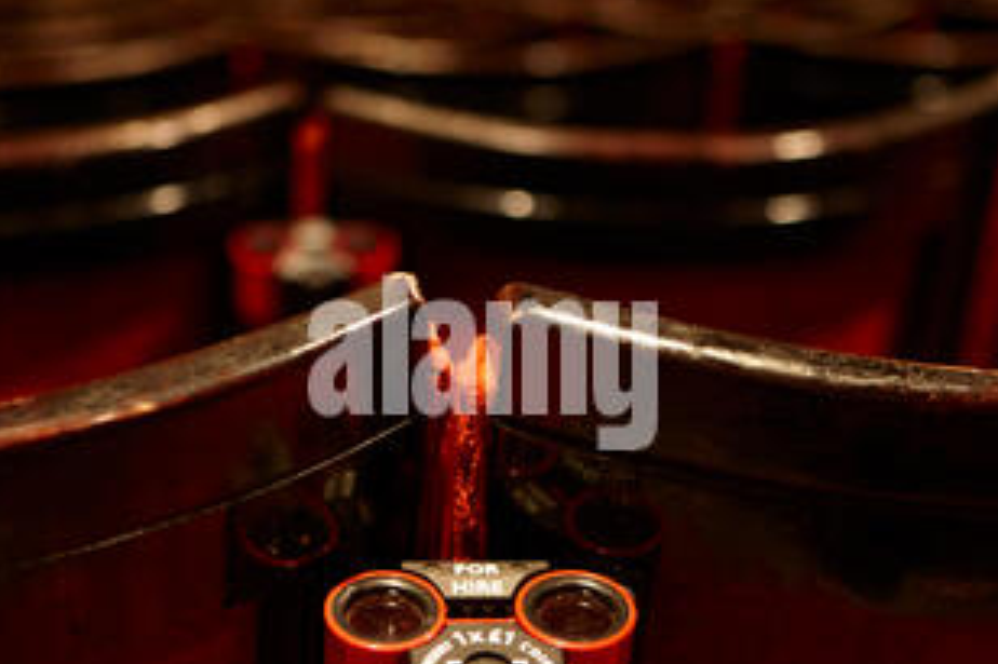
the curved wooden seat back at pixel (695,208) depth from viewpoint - 1.119 m
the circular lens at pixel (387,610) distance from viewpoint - 0.668 m
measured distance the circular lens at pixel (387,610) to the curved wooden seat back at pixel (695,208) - 0.516 m
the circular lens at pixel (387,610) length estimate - 0.035 m
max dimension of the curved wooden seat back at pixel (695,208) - 0.393 m
